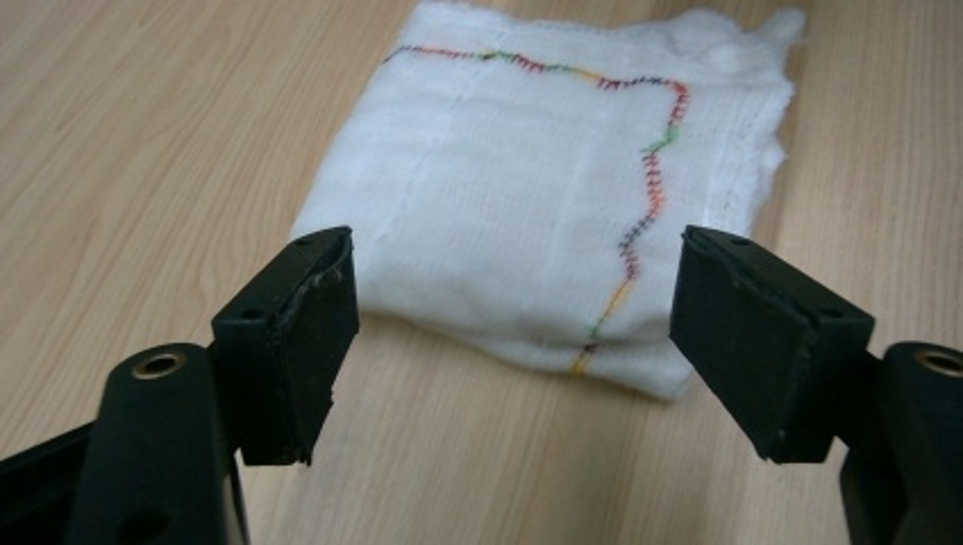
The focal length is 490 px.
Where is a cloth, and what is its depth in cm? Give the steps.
Position in the image: (543, 141)
Edges: (368, 85), (751, 221)
Size in pixels = √((751 − 368)² + (221 − 85)²) = 406 px
Real size ≈ 13.7 cm
Depth = focal length × real size ÷ size in pixels = 490 × 13.7 ÷ 406 = 16.5 cm
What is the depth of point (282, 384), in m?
0.071
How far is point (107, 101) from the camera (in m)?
0.255
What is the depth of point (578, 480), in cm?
14.0
